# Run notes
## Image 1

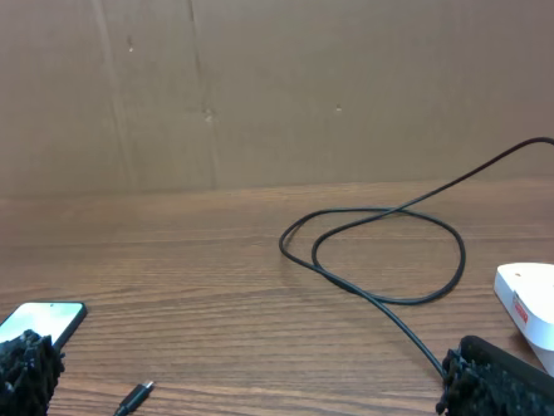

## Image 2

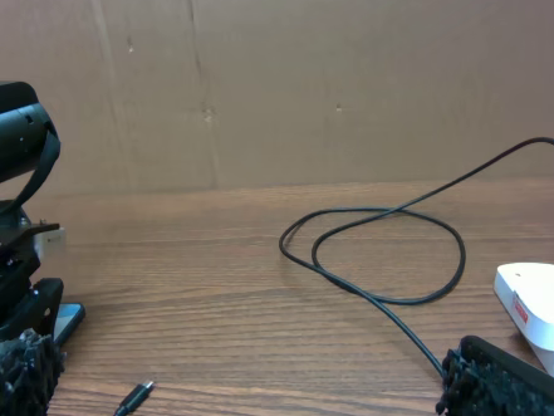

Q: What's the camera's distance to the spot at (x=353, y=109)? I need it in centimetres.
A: 57.8 centimetres
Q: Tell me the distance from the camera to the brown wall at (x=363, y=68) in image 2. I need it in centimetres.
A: 55.3 centimetres
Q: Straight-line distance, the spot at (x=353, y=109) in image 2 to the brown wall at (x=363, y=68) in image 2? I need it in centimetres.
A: 5.7 centimetres
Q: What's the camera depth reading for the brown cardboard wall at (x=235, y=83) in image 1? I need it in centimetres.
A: 57.8 centimetres
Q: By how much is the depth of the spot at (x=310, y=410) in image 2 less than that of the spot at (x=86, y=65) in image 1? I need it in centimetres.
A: 30.3 centimetres
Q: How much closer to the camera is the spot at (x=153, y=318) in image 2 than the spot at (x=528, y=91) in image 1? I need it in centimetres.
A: 16.3 centimetres
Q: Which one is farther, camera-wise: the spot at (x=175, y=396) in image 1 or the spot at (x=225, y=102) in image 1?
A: The spot at (x=225, y=102) in image 1
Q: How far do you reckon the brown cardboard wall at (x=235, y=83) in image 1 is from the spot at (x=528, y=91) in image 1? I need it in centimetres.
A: 39.0 centimetres
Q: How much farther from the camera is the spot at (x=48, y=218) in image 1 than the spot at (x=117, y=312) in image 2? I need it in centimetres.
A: 21.2 centimetres
